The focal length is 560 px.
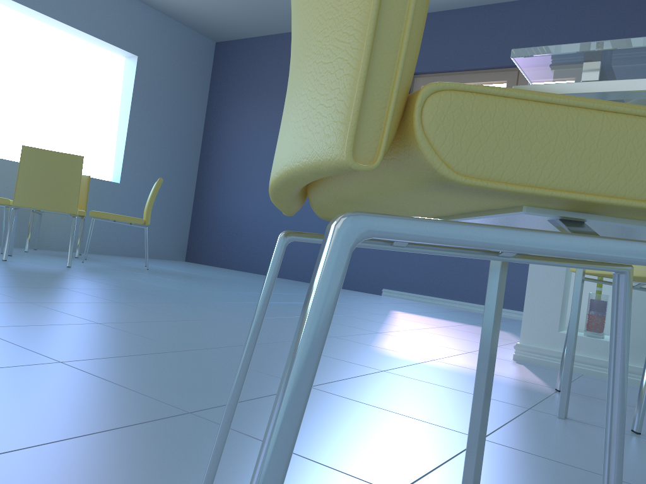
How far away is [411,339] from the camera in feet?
7.43

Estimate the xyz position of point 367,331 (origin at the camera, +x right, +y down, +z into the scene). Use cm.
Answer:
(18, 37, 232)

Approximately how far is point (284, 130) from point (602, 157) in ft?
0.59

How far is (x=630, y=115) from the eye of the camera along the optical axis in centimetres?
22

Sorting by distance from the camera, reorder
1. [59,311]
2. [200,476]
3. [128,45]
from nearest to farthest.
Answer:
[200,476]
[59,311]
[128,45]

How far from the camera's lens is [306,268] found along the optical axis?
17.5 feet

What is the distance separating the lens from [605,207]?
233 millimetres

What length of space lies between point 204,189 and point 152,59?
144 centimetres

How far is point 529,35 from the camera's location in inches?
172

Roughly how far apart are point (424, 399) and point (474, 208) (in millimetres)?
1049

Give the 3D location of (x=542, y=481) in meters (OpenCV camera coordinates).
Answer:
(0.33, 0.36, 0.84)

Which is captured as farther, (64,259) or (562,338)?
(64,259)

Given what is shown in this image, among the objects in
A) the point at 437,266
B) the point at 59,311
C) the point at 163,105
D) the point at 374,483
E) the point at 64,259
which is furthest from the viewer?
the point at 163,105

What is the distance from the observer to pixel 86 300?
6.98 feet

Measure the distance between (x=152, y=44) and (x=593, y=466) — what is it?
5.68m

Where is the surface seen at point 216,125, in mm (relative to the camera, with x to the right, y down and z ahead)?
(-1176, -1295, 6192)

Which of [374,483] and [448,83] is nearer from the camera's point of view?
[448,83]

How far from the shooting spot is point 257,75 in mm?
5924

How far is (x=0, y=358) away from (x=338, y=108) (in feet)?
3.78

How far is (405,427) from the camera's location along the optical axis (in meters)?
1.03

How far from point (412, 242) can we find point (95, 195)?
552cm

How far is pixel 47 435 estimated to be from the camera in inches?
30.0

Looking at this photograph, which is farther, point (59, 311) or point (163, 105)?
point (163, 105)
